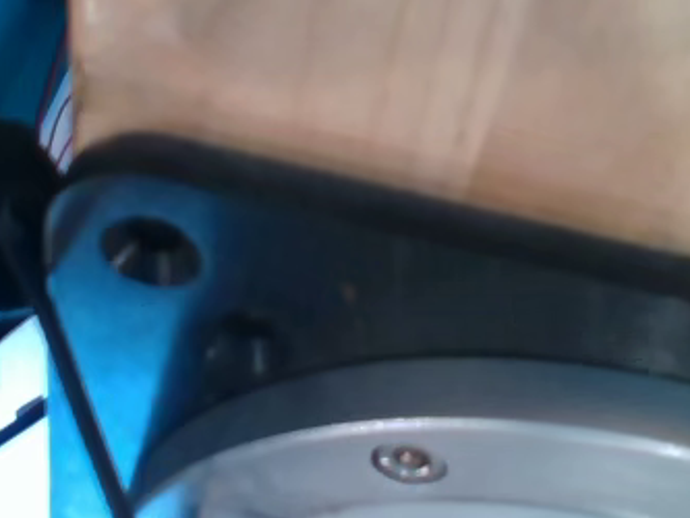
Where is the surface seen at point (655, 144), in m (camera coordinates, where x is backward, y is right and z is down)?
(-0.117, 0.028, -0.010)

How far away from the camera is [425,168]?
0.123m

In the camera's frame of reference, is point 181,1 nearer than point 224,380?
Yes

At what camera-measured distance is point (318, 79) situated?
11.7cm

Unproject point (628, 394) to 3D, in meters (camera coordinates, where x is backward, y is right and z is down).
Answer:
(-0.130, 0.028, 0.014)

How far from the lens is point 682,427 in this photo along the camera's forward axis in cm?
12.9

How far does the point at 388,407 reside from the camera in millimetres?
135

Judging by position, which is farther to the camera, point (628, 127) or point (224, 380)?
point (224, 380)

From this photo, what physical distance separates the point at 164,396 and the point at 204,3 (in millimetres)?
59

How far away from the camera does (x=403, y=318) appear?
0.134m

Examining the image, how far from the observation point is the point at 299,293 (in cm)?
13.4

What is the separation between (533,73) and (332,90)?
0.018m

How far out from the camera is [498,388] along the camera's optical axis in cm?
13.2

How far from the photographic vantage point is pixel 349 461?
0.140 m

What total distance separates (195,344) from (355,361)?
0.062ft

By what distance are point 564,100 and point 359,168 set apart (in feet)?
0.070

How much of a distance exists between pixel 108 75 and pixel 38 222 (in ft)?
0.087

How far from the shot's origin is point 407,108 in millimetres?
118

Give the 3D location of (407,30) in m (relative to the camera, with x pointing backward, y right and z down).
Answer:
(-0.111, 0.005, -0.020)

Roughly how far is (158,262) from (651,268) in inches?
2.01
